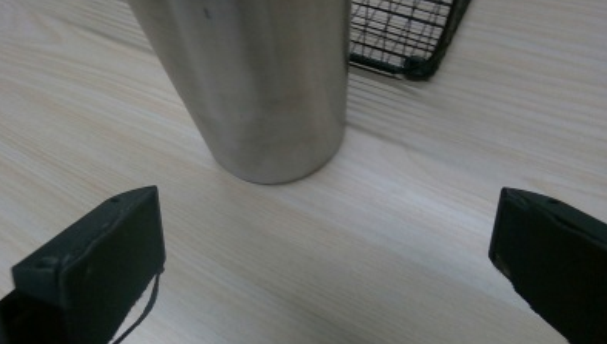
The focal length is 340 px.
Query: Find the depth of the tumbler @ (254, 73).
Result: 12.8 cm
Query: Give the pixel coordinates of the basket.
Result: (409, 28)
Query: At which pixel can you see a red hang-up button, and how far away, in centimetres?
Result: I can't find the red hang-up button in this picture.
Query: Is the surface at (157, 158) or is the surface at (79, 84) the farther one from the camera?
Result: the surface at (79, 84)
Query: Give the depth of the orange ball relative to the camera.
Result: I don't see an orange ball.
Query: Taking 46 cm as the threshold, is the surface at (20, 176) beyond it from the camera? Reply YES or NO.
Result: NO
